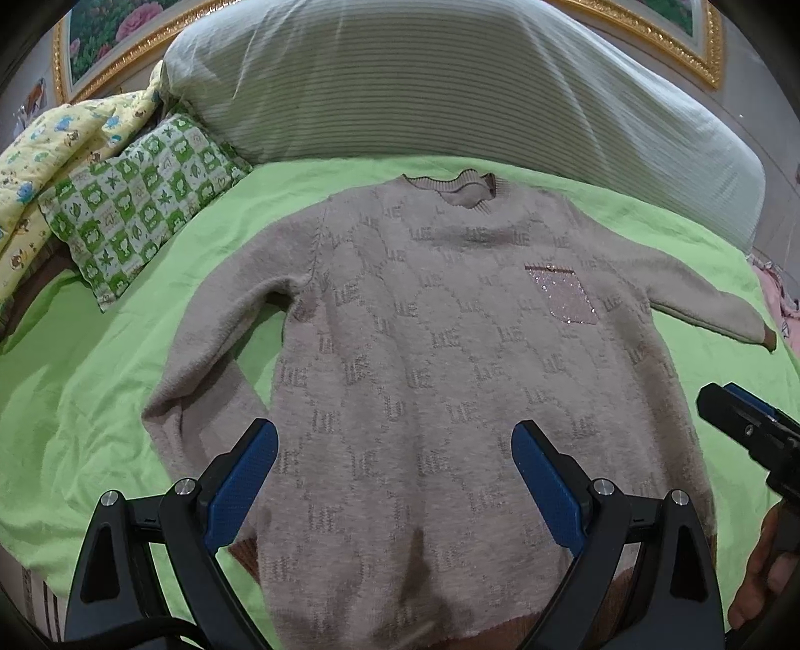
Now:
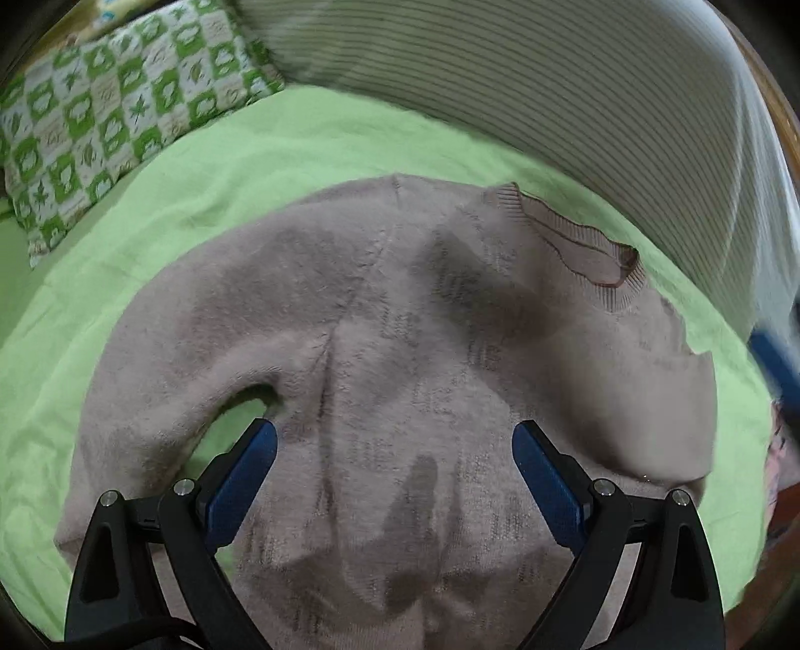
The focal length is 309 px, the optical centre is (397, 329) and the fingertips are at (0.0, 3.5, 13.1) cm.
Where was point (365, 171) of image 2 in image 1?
[316, 199]
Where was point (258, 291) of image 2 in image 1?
[270, 258]
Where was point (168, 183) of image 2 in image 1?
[200, 237]
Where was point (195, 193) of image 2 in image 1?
[221, 236]
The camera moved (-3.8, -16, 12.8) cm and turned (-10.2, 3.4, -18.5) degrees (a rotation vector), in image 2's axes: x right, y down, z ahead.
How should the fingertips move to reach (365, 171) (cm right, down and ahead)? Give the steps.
Match in image 1: (316, 199)
Lens distortion: too large to triangulate
Estimated depth ≈ 24.3 cm
Right of the camera ≈ -2.8 cm
Down from the camera ≈ -13.9 cm
Offset = (right, down, depth) - fingertips = (-2.8, -13.9, 24.3) - (0.0, 3.5, 13.1) = (-2.8, -17.4, 11.2) cm
Would closing now pinch that exact spot? no
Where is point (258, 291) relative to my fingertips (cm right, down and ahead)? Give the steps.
Match in image 1: (270, 258)
Lens distortion: too large to triangulate
Estimated depth ≈ 16.8 cm
Right of the camera ≈ -8.2 cm
Down from the camera ≈ -2.3 cm
Offset = (right, down, depth) - fingertips = (-8.2, -2.3, 16.8) - (0.0, 3.5, 13.1) = (-8.2, -5.8, 3.7) cm
Would closing now pinch that exact spot? no
